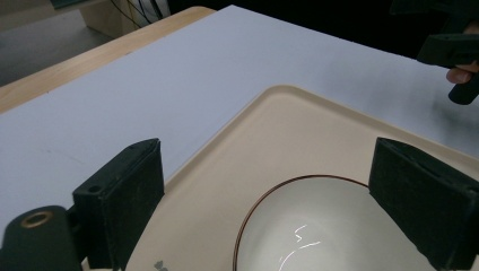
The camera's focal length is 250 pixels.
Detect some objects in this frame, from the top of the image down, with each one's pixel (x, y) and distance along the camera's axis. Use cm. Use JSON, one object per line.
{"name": "beige tray", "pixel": [286, 132], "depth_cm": 27.5}
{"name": "white bowl", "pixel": [322, 223], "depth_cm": 17.1}

